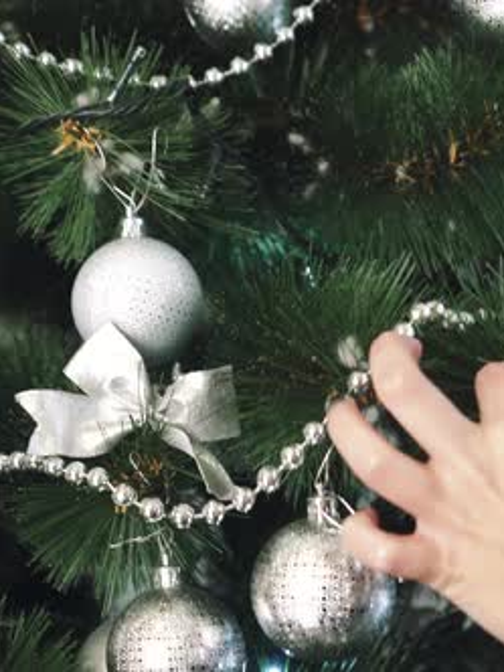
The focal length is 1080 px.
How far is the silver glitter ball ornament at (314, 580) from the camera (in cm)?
51.6
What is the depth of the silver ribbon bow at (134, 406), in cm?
56.2
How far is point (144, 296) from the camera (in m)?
0.571
